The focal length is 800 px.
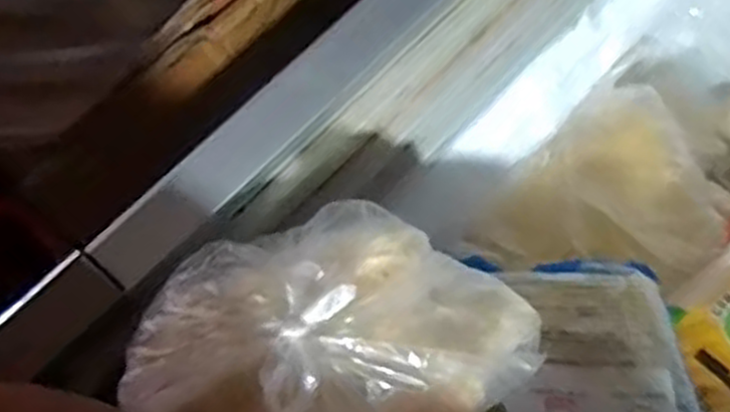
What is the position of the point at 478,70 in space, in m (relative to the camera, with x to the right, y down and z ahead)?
(0.078, -0.092, 0.544)

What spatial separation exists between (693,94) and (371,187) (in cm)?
65.4

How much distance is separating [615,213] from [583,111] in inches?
3.93

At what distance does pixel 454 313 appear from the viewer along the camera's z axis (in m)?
0.426

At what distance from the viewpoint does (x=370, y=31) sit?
1.621 ft

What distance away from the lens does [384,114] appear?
0.513 meters

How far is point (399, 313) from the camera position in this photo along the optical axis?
41.5 cm

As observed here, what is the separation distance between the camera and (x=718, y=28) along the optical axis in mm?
924

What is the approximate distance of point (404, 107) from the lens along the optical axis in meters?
0.519

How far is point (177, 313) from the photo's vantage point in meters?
0.417

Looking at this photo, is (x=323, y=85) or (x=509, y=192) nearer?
(x=323, y=85)

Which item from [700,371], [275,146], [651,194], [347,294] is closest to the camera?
[347,294]

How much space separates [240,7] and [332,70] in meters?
0.129

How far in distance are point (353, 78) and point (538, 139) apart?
0.667ft

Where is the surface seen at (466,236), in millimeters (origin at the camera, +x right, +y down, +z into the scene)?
(75, 23, 589)

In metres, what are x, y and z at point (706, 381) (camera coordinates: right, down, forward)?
(0.236, 0.121, 0.534)

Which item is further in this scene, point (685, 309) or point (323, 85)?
point (685, 309)

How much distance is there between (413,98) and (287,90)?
8.4 cm

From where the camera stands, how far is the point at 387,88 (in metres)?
0.507

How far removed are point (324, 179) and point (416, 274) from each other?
110 millimetres

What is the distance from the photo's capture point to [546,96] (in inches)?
23.90

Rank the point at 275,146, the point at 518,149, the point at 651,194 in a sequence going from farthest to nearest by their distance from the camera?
the point at 651,194 > the point at 518,149 > the point at 275,146
